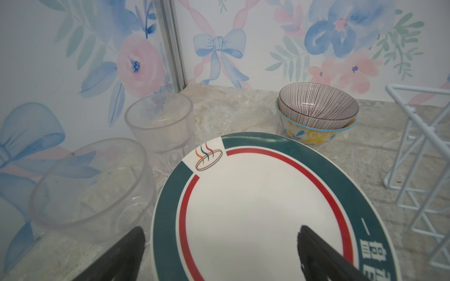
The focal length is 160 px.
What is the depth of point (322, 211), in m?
0.157
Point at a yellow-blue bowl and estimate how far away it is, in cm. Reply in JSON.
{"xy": [309, 133], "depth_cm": 23.2}
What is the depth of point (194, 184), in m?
0.178
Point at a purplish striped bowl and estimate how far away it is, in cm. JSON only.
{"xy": [316, 104], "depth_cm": 29.5}
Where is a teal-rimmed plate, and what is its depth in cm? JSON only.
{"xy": [255, 206], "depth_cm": 16.7}
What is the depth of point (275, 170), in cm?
19.4
